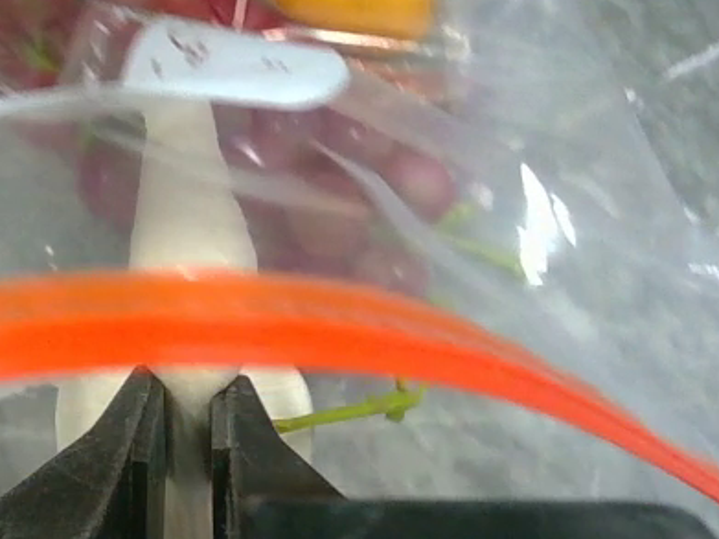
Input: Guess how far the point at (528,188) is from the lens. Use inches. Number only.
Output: 9.4
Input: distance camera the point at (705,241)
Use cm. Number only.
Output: 25.9
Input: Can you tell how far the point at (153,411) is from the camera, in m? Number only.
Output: 0.119
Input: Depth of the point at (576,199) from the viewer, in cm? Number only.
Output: 24.6
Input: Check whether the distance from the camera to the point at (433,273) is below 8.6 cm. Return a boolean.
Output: false
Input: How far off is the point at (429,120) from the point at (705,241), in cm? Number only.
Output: 9.9
